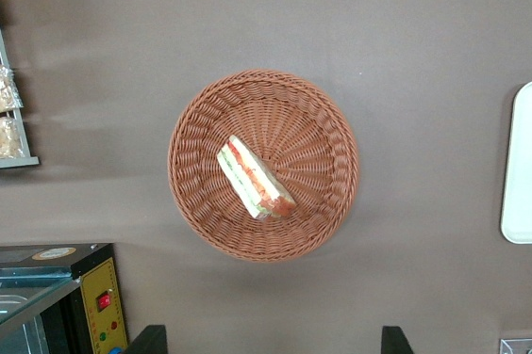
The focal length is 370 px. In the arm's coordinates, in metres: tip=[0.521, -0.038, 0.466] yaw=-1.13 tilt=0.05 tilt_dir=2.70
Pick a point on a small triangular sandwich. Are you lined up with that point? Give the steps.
Small triangular sandwich: pixel (265, 198)
Where the gripper would land: (305, 193)
Error right in the picture ≈ -0.052 m
Error up in the picture ≈ 0.008 m
Picture right, in the arm's axes = (cos(yaw), sin(yaw)) = (cos(-1.13), sin(-1.13)) = (0.427, -0.904)
Picture up, in the arm's axes = (-sin(yaw), cos(yaw)) = (0.904, 0.427)
Move = error right × picture right + error up × picture up = -0.052 × (0.427, -0.904) + 0.008 × (0.904, 0.427) = (-0.015, 0.050) m
New position = tip + move = (0.521, -0.038) + (-0.015, 0.050) = (0.506, 0.012) m
Distance to move = √((-0.015)² + 0.050²) = 0.052 m
Lined up (within 0.02 m)? 0.052 ≥ 0.02, so no
